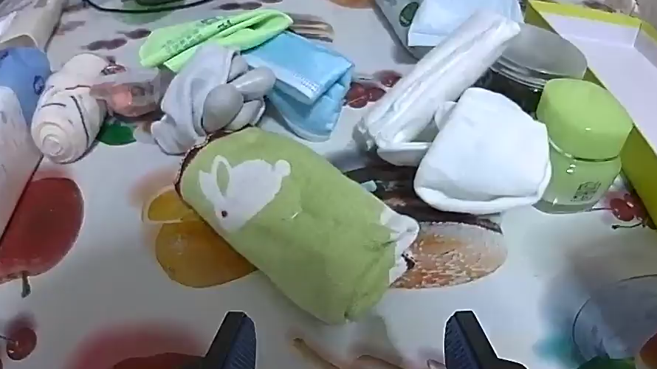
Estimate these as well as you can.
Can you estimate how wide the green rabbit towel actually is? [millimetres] 57
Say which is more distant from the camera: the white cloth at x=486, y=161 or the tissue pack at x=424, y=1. tissue pack
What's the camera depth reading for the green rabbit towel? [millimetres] 184
